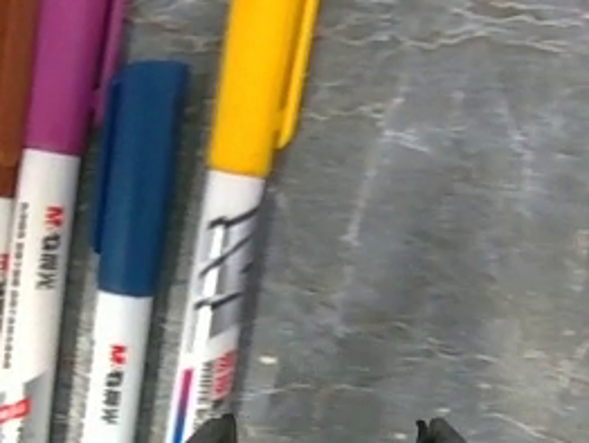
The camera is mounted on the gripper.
The length of the dark blue cap at column 149, row 88 is what in inches? Approx. 1.6 inches.
Along the viewing direction, how far away is the dark blue cap at column 149, row 88 in inches? Approx. 5.9 inches.
Can you estimate how wide the dark blue cap at column 149, row 88 actually is in inches? Approx. 0.5 inches.
